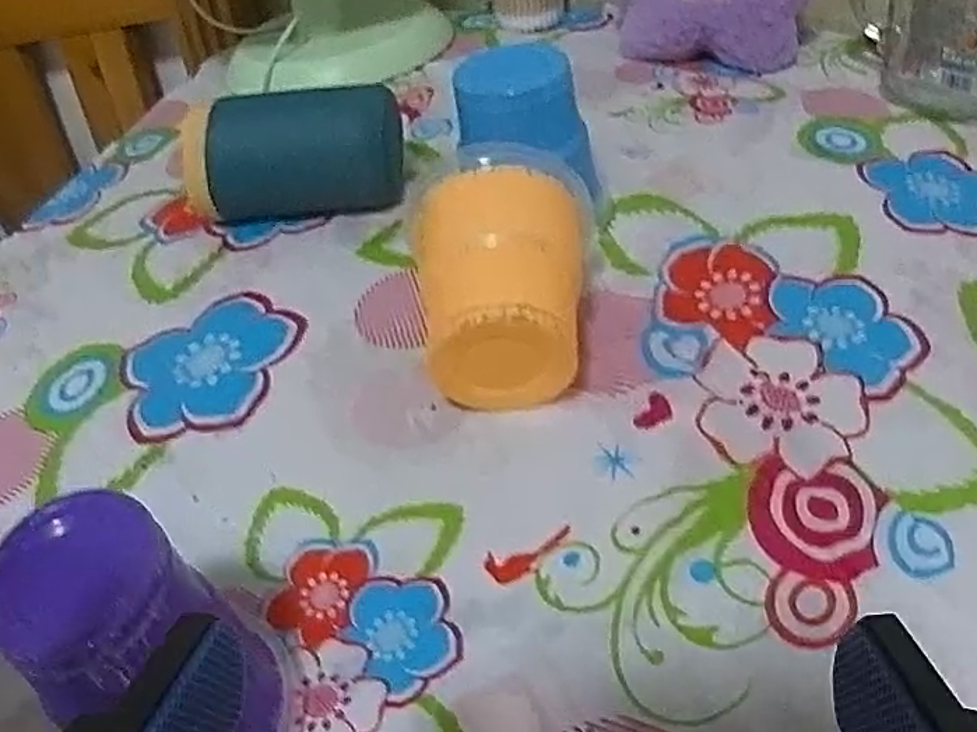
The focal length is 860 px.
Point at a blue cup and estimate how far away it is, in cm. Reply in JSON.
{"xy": [516, 91], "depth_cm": 34.4}
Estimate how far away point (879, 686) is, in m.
0.100
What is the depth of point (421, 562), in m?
0.274
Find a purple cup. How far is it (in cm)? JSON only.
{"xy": [90, 583], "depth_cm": 17.6}
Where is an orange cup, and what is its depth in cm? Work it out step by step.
Position in the image: (501, 236)
Edges: (488, 410), (504, 152)
Size in pixels = √((504 − 488)² + (410 − 152)²) = 258 px
Physical size ≈ 9.7 cm
Distance from the camera = focal length × physical size / size in pixels = 860 × 9.7 / 258 = 32.3 cm
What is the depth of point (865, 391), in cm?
31.1
